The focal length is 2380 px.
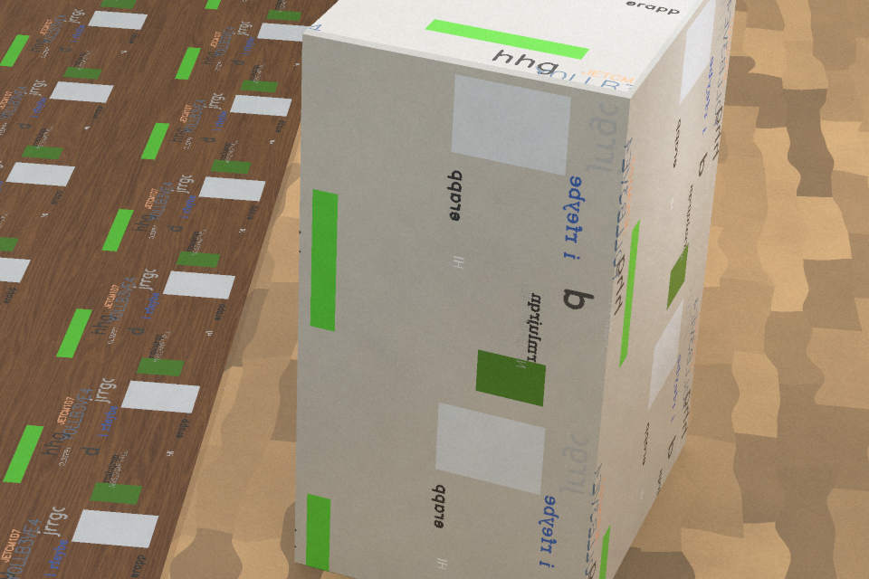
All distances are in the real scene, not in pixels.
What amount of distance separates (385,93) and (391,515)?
94 millimetres

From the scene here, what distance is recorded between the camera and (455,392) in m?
0.465

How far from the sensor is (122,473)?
2.185m

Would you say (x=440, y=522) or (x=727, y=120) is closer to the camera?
(x=440, y=522)

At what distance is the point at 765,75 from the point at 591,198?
0.995 ft

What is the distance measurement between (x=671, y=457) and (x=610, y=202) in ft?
0.380

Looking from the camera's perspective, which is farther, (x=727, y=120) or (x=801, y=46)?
(x=801, y=46)

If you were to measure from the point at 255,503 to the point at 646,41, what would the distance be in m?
0.144

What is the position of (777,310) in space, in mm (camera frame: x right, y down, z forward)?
(87, 5, 601)

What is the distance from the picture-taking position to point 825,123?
0.697 m

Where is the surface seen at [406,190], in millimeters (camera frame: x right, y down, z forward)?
(-5, -19, 447)

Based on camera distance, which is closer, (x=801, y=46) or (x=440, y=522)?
(x=440, y=522)

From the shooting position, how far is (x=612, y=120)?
425mm

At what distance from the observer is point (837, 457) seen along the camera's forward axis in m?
0.545

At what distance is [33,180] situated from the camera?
2.676 metres

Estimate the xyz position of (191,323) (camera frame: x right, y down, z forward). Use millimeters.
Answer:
(-247, 35, 2421)

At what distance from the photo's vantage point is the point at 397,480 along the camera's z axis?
1.575ft

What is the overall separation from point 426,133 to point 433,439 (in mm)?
67

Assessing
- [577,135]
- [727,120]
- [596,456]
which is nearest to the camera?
[577,135]

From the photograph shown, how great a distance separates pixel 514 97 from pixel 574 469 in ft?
0.258

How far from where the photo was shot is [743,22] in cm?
75.9

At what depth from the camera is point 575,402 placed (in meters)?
0.456

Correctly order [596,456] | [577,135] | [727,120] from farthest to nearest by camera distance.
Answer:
[727,120]
[596,456]
[577,135]
